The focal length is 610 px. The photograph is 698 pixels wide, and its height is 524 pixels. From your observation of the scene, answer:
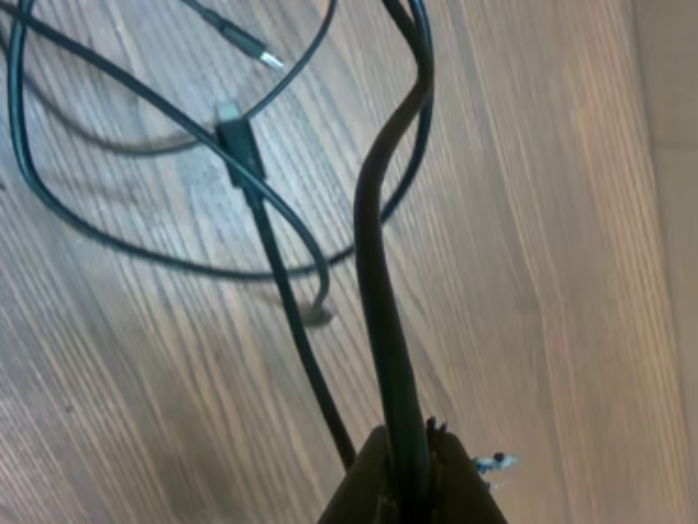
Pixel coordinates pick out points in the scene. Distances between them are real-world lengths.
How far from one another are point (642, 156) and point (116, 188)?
421 millimetres

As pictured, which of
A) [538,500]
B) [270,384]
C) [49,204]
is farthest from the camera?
[538,500]

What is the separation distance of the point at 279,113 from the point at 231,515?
0.271 meters

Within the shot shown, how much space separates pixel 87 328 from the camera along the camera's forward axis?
0.367 metres

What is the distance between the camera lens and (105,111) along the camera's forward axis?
34.4 cm

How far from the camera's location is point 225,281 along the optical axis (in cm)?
39.1

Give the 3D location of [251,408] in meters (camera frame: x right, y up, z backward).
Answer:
(-0.063, -0.097, -0.417)

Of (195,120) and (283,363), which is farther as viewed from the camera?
(283,363)

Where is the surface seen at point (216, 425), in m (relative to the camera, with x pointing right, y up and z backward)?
(-0.085, -0.106, -0.410)

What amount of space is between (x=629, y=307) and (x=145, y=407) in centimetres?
41.8

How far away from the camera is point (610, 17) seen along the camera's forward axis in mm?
464

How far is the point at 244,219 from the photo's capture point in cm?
38.6

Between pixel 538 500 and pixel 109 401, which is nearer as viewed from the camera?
pixel 109 401

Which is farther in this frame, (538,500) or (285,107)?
(538,500)

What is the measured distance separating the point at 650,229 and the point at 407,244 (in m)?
0.256

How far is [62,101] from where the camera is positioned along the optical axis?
0.336 meters

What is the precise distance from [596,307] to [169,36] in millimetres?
403

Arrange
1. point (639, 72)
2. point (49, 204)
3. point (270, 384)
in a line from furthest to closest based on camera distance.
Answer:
point (639, 72)
point (270, 384)
point (49, 204)

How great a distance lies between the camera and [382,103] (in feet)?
1.331

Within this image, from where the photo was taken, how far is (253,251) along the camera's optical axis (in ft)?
1.290

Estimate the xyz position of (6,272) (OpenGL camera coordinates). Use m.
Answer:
(-0.180, -0.005, -0.345)

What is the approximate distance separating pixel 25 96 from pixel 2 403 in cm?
16.7

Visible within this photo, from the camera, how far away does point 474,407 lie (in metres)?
0.494
